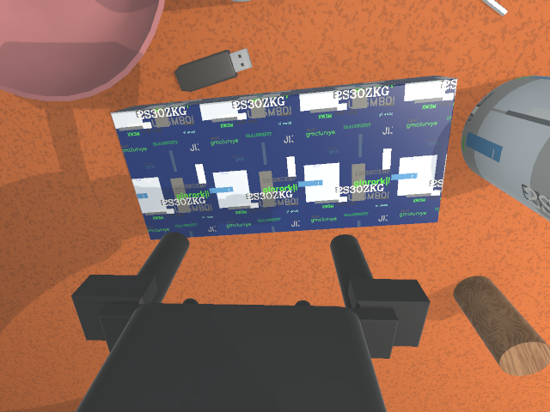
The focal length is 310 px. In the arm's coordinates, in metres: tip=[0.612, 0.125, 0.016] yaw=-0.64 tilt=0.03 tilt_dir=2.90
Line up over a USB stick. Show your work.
USB stick: pixel (212, 69)
Where the gripper would land: (269, 185)
Offset right in the picture ≈ -0.039 m
Offset up in the picture ≈ 0.073 m
Picture right, in the arm's axes = (cos(yaw), sin(yaw)) = (cos(-0.64), sin(-0.64)) = (0.802, -0.597)
Picture up, in the arm's axes = (-sin(yaw), cos(yaw)) = (0.597, 0.802)
Move = offset right * picture right + offset up * picture up = -0.039 * (0.802, -0.597) + 0.073 * (0.597, 0.802) = (0.012, 0.082) m
Target = tip + move = (0.612, 0.125) + (0.012, 0.082) = (0.624, 0.207) m
Distance to move = sqrt(0.012^2 + 0.082^2) = 0.083 m
Already lined up (within 0.02 m)? 0.083 >= 0.02, so no
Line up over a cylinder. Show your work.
Cylinder: pixel (502, 327)
Where the gripper would land: (269, 185)
Offset right in the picture ≈ 0.175 m
Offset up in the picture ≈ -0.101 m
Picture right, in the arm's axes = (cos(yaw), sin(yaw)) = (cos(-0.64), sin(-0.64)) = (0.802, -0.597)
Picture up, in the arm's axes = (-sin(yaw), cos(yaw)) = (0.597, 0.802)
Move = offset right * picture right + offset up * picture up = 0.175 * (0.802, -0.597) + (-0.101) * (0.597, 0.802) = (0.080, -0.185) m
Target = tip + move = (0.612, 0.125) + (0.080, -0.185) = (0.692, -0.060) m
Distance to move = sqrt(0.080^2 + (-0.185)^2) = 0.202 m
Already lined up (within 0.02 m)? 0.202 >= 0.02, so no
